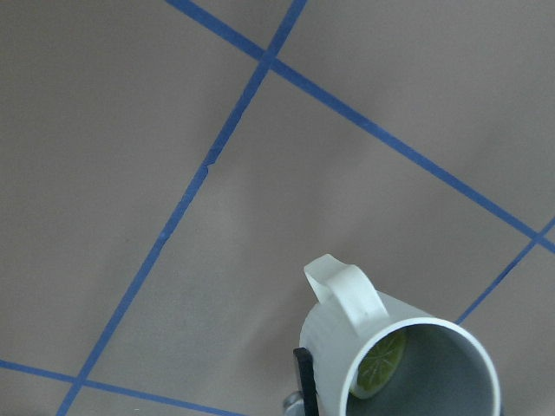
depth reading for the spot at pixel (109, 280)	40.8 centimeters
sensor-to-spot at pixel (171, 117) distance	34.7 centimeters
direct distance the spot at pixel (161, 135)–the spot at pixel (240, 204)	10.0 centimeters
the spot at pixel (240, 204) z-depth	40.1 centimeters
line length the spot at pixel (322, 65) to the spot at pixel (344, 369)	25.1 centimeters
farther from viewpoint the spot at pixel (322, 65) vs the spot at pixel (344, 369)	the spot at pixel (322, 65)
